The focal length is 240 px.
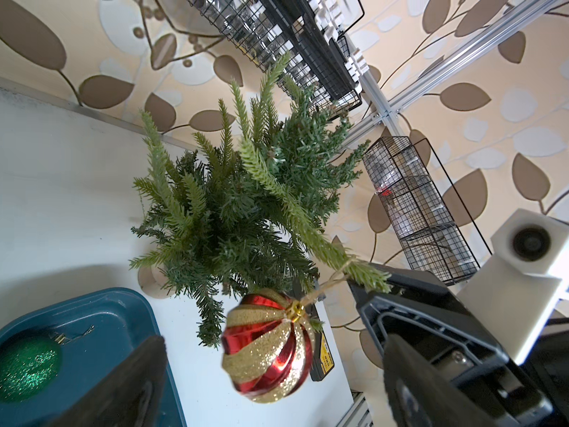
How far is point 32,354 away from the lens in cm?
24.5

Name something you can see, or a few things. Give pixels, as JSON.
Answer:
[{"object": "long pale-green branch", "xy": [289, 200]}]

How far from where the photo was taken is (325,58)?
0.348m

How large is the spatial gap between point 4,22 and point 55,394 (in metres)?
0.478

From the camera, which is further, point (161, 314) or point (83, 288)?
point (161, 314)

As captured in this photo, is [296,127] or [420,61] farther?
[420,61]

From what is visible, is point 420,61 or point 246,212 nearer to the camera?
point 246,212

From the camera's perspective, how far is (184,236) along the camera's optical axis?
234 mm

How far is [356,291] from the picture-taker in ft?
0.547

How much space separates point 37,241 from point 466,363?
1.608 feet

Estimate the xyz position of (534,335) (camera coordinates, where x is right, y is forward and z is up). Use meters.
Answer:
(0.153, 0.151, -0.070)

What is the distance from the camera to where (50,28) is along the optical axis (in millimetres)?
345

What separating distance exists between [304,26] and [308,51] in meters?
0.040

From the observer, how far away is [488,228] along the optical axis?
61.1 centimetres

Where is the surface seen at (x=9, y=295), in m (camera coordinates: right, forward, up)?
(-0.341, 0.279, -0.094)

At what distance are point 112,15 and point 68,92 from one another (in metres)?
0.171

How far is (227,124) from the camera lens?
32.8 cm

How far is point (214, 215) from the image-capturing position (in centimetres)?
24.8
